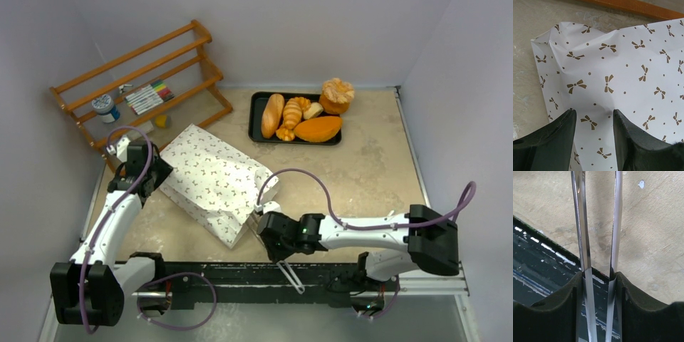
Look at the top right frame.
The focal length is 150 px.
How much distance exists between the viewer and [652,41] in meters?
0.180

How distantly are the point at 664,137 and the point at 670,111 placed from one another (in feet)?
0.108

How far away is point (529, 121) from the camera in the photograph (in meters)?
0.231

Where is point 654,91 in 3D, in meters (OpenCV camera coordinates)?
(0.065, 0.007, 0.176)

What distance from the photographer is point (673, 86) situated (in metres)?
0.189

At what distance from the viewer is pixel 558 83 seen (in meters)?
0.160

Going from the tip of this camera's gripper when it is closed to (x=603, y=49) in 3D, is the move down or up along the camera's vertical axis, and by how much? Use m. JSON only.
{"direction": "up", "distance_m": 0.062}

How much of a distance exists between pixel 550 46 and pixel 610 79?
0.069 metres

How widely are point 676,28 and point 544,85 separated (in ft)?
0.617

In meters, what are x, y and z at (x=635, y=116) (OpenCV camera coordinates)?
(0.040, 0.034, 0.167)

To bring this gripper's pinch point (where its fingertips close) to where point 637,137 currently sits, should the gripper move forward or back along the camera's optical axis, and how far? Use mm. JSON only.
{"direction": "back", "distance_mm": 68}

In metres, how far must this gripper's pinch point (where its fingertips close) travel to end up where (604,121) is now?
0.018

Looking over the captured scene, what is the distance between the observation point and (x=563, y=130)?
98mm

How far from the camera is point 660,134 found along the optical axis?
0.183 meters

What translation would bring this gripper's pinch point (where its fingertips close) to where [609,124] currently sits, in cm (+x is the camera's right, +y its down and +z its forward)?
(1.5, 1.5, 1.1)

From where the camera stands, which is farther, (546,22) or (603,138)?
(546,22)

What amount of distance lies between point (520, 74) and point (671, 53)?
0.204 m

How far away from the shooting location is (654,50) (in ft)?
0.584

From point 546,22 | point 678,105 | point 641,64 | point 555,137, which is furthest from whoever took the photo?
point 546,22

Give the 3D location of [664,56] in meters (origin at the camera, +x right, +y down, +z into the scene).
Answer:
(0.080, -0.035, 0.183)

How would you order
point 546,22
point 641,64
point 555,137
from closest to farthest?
point 555,137 < point 641,64 < point 546,22

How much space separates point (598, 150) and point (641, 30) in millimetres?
145

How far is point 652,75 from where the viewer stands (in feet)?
0.574

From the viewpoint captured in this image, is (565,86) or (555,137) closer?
(555,137)

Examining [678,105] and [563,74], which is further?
[678,105]

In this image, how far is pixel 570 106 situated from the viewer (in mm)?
154

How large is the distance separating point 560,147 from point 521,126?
166 millimetres
